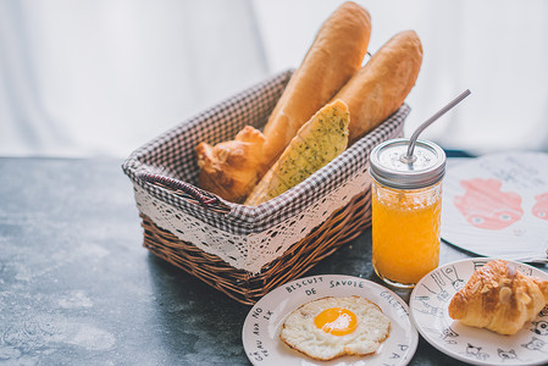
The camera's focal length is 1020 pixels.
**Question:** Find the depth of the glass jar.
[A] 95.9 centimeters
[B] 203.9 centimeters
[C] 433.5 centimeters
[D] 45.1 centimeters
**Answer:** [A]

**Question:** what is distance of the jar lid to the camera
[A] 47.1 centimeters
[B] 93.6 centimeters
[C] 66.4 centimeters
[D] 33.4 centimeters
**Answer:** [B]

**Question:** Find the distance between the crusty bread loaf near column 382, row 83 and the camera.
[A] 60.7 centimeters
[B] 106.4 centimeters
**Answer:** [B]

**Question:** Estimate the camera's range to the gingham cloth liner.
[A] 115.6 centimeters
[B] 232.5 centimeters
**Answer:** [A]

